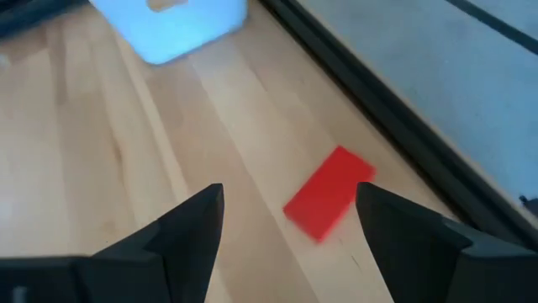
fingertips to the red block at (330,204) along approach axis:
5.7 centimeters
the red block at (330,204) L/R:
Right
